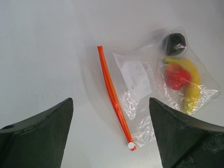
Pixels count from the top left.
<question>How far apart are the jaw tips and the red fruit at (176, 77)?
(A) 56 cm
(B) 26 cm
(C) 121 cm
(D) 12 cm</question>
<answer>B</answer>
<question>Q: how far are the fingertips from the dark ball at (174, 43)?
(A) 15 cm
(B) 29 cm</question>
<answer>B</answer>
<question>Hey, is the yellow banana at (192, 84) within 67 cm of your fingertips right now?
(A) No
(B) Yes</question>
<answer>B</answer>
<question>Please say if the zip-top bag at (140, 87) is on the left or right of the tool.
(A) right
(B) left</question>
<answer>A</answer>
